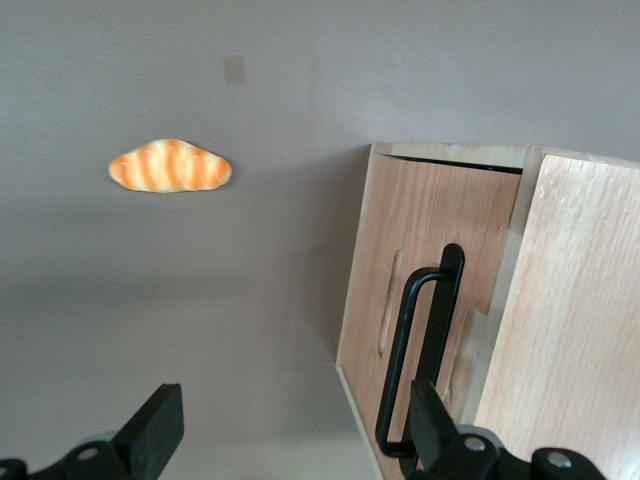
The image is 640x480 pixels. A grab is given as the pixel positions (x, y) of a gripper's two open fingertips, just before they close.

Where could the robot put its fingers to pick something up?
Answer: [[170, 132], [177, 199]]

